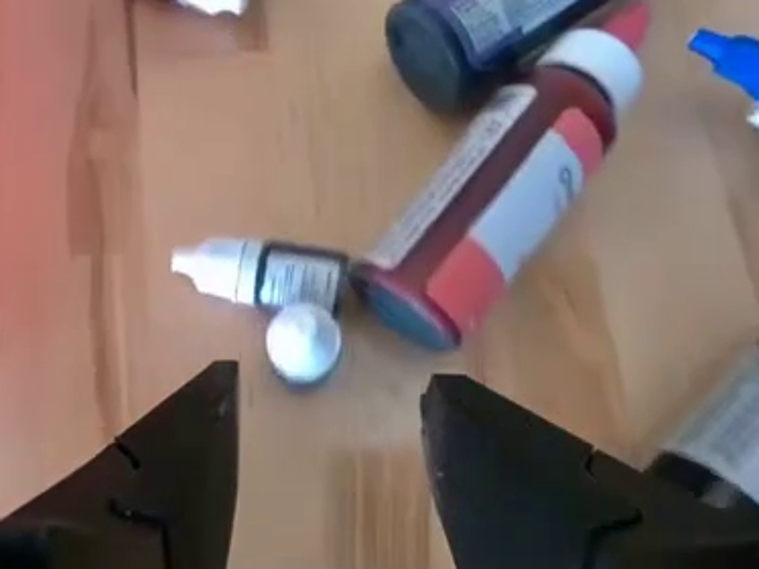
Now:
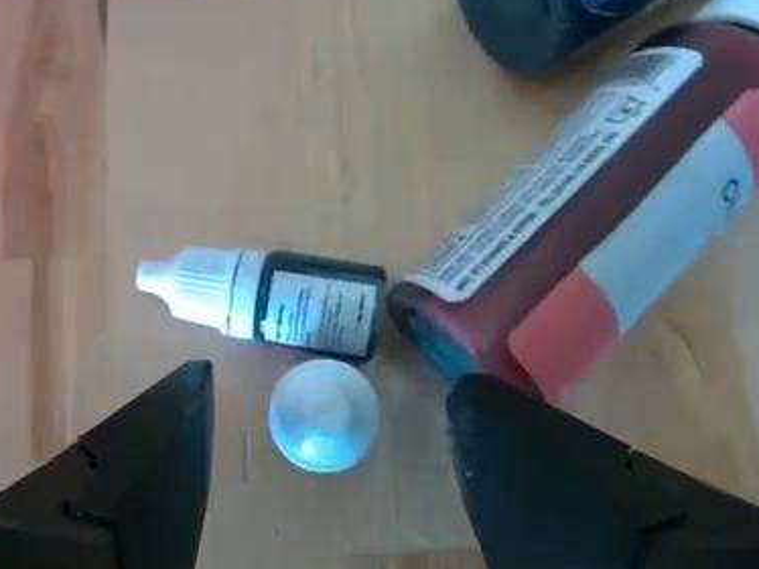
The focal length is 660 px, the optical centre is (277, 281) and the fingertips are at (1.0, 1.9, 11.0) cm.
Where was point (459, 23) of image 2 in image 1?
[394, 76]
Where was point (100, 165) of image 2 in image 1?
[138, 191]
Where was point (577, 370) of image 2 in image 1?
[480, 308]
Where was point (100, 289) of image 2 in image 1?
[141, 277]
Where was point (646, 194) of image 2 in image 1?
[504, 184]
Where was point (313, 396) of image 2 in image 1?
[294, 322]
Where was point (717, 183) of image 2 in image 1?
[554, 172]
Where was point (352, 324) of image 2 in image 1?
[323, 288]
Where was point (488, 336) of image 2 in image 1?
[414, 289]
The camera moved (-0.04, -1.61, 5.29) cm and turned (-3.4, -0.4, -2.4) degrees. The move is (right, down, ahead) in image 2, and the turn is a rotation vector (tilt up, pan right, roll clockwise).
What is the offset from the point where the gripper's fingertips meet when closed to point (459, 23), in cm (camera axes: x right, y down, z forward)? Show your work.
Same point in image 1: (394, 76)
Lens distortion: small
Without the rotation = (394, 76) rotated by (3.4, 0.4, 2.4) degrees = (411, 37)
Parallax in x = 411 - 459 = -48 px
Pixels from centre = 411 - 277 = 134 px
Depth = (focal length * move right - pixels from centre * move ahead) / parallax = (660 * (-0.04) - 134 * 5.29) / (-48) = (-26.4 - 708.86) / (-48) = -735.26 / (-48) = 15.3 cm
Right of the camera = (x - centre x) * depth / focal length = (459 - 277) * 15.3 / 660 = 4.2 cm
Down from the camera = (y - centre y) * depth / focal length = (23 - 281) * 15.3 / 660 = -6.0 cm
From the fingertips = (right, down, depth) - fingertips = (4.2, -6.0, 15.3) - (1.0, 1.9, 11.0) = (3.2, -7.9, 4.3) cm
Between the fingers? no
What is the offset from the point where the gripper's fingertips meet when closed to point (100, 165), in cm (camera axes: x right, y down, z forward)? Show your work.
Same point in image 1: (138, 191)
Lens distortion: small
Without the rotation = (138, 191) rotated by (3.4, 0.4, 2.4) degrees = (146, 145)
Parallax in x = 146 - 100 = 46 px
Pixels from centre = 146 - 277 = -131 px
Depth = (focal length * move right - pixels from centre * move ahead) / parallax = (660 * (-0.04) - (-131) * 5.29) / 46 = (-26.4 - (-692.99)) / 46 = 666.59 / 46 = 14.5 cm
Right of the camera = (x - centre x) * depth / focal length = (100 - 277) * 14.5 / 660 = -3.9 cm
Down from the camera = (y - centre y) * depth / focal length = (165 - 281) * 14.5 / 660 = -2.5 cm
From the fingertips = (right, down, depth) - fingertips = (-3.9, -2.5, 14.5) - (1.0, 1.9, 11.0) = (-4.9, -4.4, 3.5) cm
Between the fingers? no
